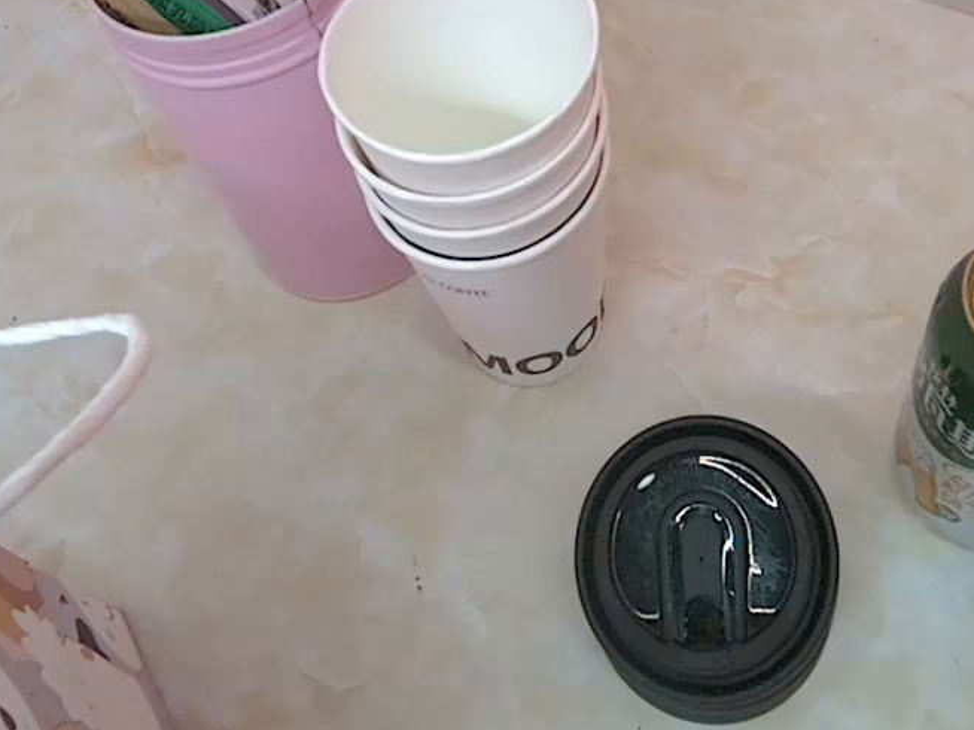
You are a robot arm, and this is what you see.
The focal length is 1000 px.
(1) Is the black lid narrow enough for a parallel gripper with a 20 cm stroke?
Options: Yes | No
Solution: Yes
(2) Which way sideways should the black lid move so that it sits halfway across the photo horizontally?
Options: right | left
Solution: left
